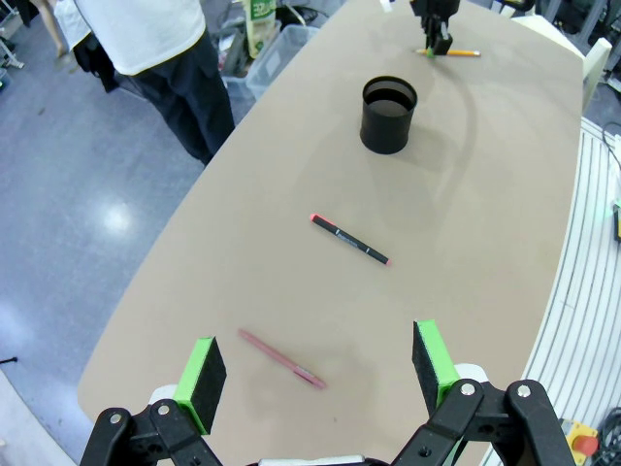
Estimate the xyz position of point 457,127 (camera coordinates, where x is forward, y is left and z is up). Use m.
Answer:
(0.570, -0.259, 0.198)

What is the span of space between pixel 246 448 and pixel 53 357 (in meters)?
1.700

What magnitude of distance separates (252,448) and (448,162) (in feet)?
1.759

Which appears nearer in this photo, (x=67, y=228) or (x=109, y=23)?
(x=109, y=23)

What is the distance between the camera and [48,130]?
2021mm

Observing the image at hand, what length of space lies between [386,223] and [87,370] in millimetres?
552

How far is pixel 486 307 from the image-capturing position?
0.465 metres

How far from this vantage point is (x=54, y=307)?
1555 millimetres

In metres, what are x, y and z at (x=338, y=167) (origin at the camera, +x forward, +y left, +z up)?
(0.563, -0.042, 0.116)

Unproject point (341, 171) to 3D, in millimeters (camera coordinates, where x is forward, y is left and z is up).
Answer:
(560, -47, 109)

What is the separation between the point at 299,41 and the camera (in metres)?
1.810

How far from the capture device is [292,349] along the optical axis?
1.557 ft

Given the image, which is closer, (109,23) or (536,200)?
(536,200)

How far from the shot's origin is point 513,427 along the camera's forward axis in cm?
8.3

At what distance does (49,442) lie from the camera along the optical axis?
129.1 cm

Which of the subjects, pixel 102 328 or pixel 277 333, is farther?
pixel 102 328

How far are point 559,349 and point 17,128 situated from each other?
3527 mm

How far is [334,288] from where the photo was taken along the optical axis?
0.498 m

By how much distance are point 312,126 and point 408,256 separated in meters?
0.278

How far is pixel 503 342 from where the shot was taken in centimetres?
44.5

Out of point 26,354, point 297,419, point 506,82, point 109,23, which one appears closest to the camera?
point 297,419

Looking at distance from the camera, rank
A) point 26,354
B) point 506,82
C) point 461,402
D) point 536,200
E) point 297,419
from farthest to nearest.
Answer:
point 26,354
point 506,82
point 536,200
point 297,419
point 461,402

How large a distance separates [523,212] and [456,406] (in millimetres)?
526
